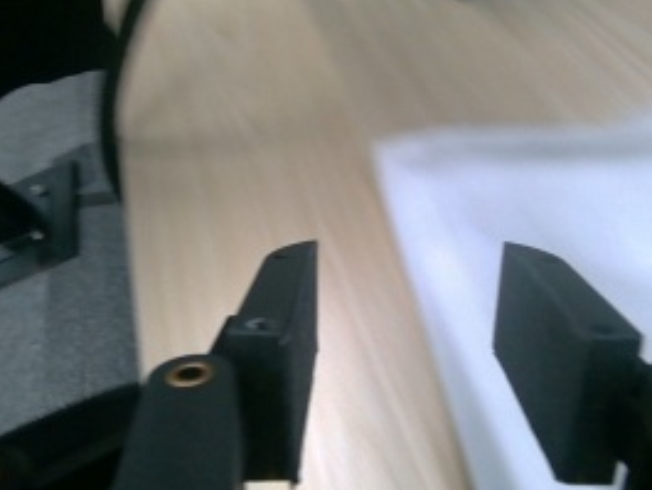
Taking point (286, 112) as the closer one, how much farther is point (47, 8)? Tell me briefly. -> Point (47, 8) sits 87.3cm further back.
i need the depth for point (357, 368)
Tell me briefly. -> Around 17.4cm.
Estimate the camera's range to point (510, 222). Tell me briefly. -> Estimated at 18.3cm.
